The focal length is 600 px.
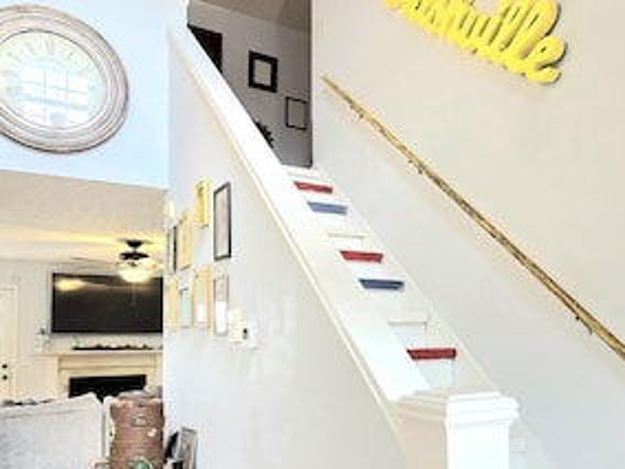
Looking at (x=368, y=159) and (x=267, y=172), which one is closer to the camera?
(x=267, y=172)

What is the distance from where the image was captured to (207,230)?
3.09 metres

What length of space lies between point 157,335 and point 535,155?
24.9 ft

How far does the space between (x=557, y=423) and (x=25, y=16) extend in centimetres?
392

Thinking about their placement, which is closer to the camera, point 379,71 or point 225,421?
point 225,421

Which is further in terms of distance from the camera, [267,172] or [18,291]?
[18,291]

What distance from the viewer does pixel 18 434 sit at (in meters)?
4.96

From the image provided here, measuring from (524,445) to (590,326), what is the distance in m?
0.59

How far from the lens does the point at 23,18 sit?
4.26m

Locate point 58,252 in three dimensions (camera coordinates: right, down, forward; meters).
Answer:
(-2.87, 0.29, 7.75)

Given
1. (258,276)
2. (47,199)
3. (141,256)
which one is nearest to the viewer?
(258,276)

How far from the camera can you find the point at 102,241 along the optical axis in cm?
671

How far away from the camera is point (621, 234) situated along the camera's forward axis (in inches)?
79.6

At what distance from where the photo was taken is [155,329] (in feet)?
29.8

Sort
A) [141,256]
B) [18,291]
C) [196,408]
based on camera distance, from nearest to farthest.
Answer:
[196,408] → [141,256] → [18,291]

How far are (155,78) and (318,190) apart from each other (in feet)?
4.30

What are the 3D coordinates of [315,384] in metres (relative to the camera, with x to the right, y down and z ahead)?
(0.02, 0.44, 1.73)

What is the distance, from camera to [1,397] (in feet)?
26.7

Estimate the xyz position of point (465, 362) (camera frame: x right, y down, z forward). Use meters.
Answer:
(0.72, 0.60, 2.70)

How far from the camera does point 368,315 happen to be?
161 centimetres

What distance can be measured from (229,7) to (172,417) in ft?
15.1

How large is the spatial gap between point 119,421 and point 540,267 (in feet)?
7.46

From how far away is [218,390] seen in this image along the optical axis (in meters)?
2.79
